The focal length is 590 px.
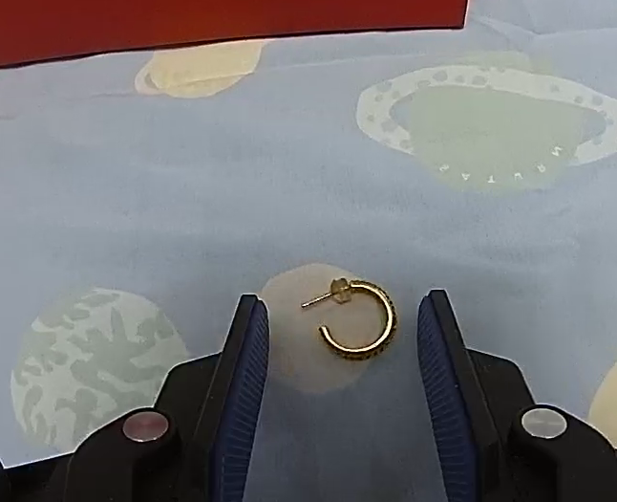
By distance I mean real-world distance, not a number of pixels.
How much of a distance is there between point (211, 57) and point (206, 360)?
0.098m

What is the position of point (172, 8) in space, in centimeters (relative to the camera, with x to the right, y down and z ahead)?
(-3.9, -6.6, 15.2)

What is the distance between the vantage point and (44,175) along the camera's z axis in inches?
6.30

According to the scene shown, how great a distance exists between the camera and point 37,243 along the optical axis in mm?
152

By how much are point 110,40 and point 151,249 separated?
0.068m

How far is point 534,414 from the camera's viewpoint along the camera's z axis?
0.263 feet

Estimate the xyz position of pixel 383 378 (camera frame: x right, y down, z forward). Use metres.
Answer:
(0.016, 0.028, 0.126)

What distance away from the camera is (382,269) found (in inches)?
5.31

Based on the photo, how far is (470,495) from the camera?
7.5 centimetres

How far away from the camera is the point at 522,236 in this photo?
13.1cm

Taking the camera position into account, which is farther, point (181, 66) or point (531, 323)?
point (181, 66)

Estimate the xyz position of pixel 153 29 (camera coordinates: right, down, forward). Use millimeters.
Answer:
(-46, -63, 160)

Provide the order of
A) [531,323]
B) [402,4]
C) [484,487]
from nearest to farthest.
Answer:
[484,487] → [531,323] → [402,4]

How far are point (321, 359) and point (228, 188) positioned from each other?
1.94 inches

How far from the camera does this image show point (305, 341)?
132 mm

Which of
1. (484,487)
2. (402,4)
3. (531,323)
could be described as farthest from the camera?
(402,4)

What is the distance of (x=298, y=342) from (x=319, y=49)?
82mm

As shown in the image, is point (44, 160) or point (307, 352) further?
point (44, 160)

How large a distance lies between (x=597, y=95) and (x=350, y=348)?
0.092 metres

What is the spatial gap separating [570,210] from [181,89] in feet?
0.361

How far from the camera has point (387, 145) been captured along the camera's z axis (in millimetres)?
145

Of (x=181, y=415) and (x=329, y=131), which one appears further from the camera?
(x=329, y=131)

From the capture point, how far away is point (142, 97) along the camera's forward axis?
0.538 ft
